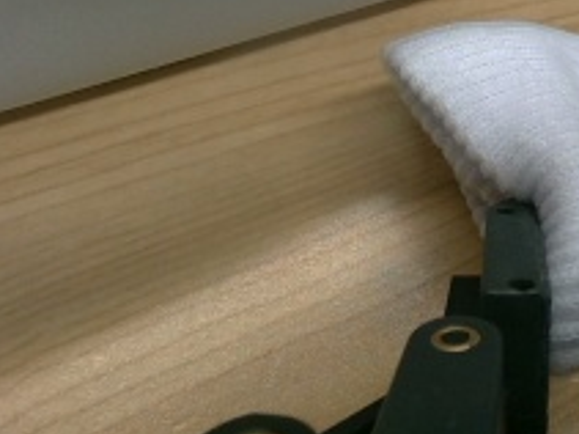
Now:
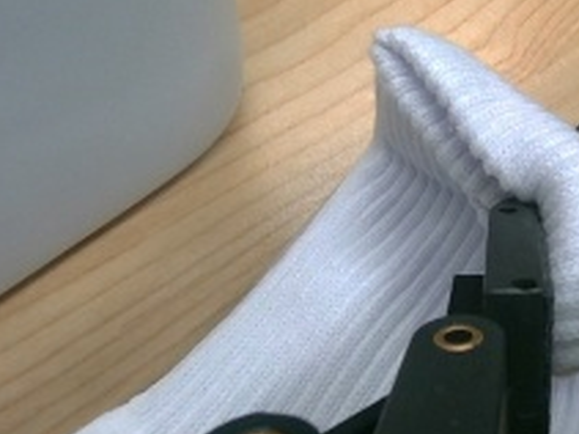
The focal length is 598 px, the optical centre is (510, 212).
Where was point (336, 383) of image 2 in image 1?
out of view
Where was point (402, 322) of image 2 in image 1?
out of view
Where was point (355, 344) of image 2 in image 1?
out of view
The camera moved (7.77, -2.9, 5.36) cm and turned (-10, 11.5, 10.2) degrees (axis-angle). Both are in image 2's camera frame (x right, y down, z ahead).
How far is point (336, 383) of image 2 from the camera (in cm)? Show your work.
Match in image 1: out of view, so can't triangulate
Estimated depth: about 18.3 cm
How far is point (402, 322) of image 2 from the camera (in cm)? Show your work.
Match in image 1: out of view, so can't triangulate
Estimated depth: about 19.0 cm
